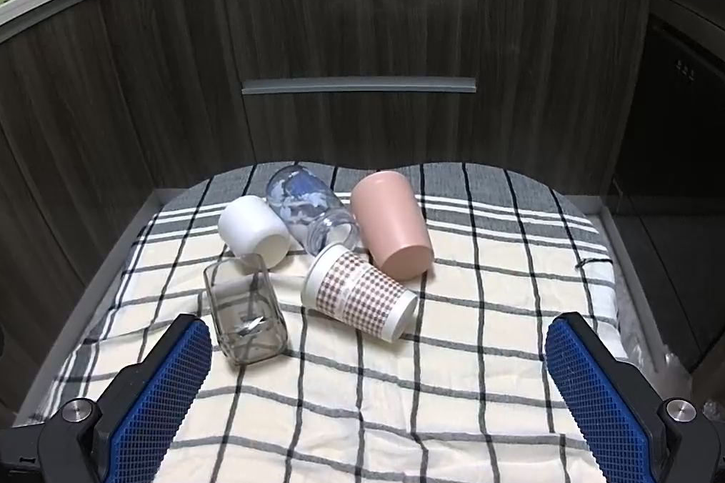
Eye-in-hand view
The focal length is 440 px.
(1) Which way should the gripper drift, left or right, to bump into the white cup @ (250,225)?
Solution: Left.
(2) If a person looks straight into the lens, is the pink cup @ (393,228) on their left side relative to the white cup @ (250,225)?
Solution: Yes.
